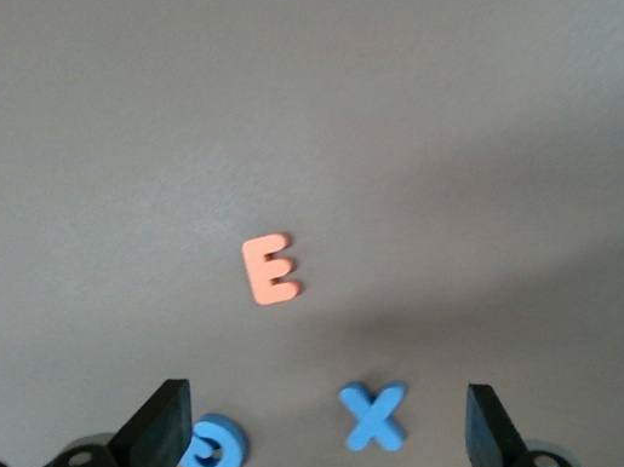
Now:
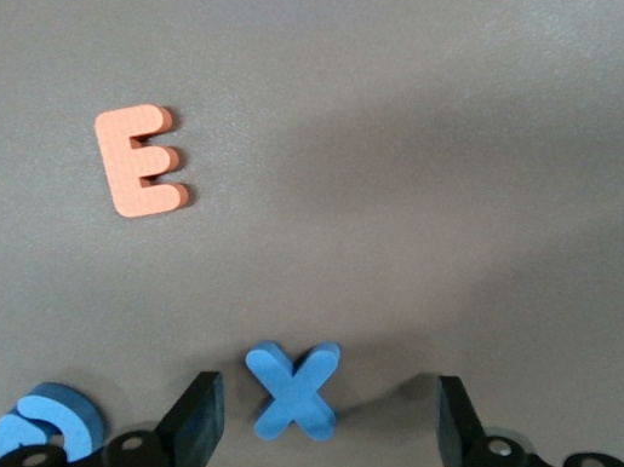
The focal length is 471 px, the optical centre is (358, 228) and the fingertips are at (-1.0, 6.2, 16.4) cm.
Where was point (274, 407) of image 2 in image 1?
[358, 428]
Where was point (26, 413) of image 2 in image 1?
[199, 433]
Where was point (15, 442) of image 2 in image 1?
[191, 453]
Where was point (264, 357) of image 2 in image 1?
[351, 393]
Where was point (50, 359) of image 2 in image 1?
[211, 398]
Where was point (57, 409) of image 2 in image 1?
[218, 431]
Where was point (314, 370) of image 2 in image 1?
[386, 401]
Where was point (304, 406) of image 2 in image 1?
[380, 427]
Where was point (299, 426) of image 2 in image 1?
[377, 441]
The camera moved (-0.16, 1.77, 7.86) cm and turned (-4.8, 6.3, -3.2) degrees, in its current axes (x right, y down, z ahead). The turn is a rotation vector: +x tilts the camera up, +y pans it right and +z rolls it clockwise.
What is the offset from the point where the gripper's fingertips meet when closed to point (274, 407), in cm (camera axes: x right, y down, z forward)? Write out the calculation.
In image 1: (358, 428)
Lens distortion: small
Without the rotation = (358, 428) rotated by (4.8, -6.3, 3.2) degrees = (297, 382)
Parallax in y = 382 - 407 = -25 px
Pixels from centre = 382 - 228 = 154 px
Depth = (focal length * move down - pixels from centre * move ahead) / parallax = (471 * 1.77 - 154 * 7.86) / (-25) = (833.67 - 1210.44) / (-25) = -376.77 / (-25) = 15.1 cm
Right of the camera = (x - centre x) * depth / focal length = (274 - 358) * 15.1 / 471 = -2.7 cm
Down from the camera = (y - centre y) * depth / focal length = (407 - 228) * 15.1 / 471 = 5.7 cm
Offset = (right, down, depth) - fingertips = (-2.7, 5.7, 15.1) - (-1.0, 6.2, 16.4) = (-1.7, -0.5, -1.3) cm
Would closing now pinch that exact spot? yes
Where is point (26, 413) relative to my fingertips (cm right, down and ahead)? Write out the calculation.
In image 1: (199, 433)
Lens distortion: small
Without the rotation = (199, 433) rotated by (4.8, -6.3, 3.2) degrees = (135, 385)
Parallax in x = 135 - 26 = 109 px
Pixels from centre = 135 - 358 = -223 px
Depth = (focal length * move right - pixels from centre * move ahead) / parallax = (471 * (-0.16) - (-223) * 7.86) / 109 = (-75.36 - (-1752.78)) / 109 = 1677.42 / 109 = 15.4 cm
Right of the camera = (x - centre x) * depth / focal length = (26 - 358) * 15.4 / 471 = -10.9 cm
Down from the camera = (y - centre y) * depth / focal length = (413 - 228) * 15.4 / 471 = 6.0 cm
Offset = (right, down, depth) - fingertips = (-10.9, 6.0, 15.4) - (-1.0, 6.2, 16.4) = (-9.9, -0.2, -1.0) cm
Would closing now pinch that exact spot? no
